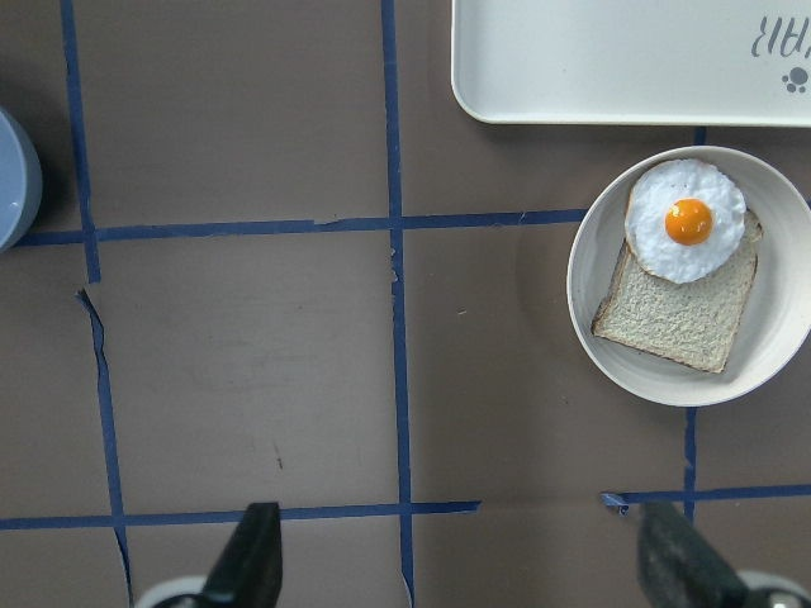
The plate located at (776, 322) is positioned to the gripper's right.
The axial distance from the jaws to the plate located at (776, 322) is 31.4cm.
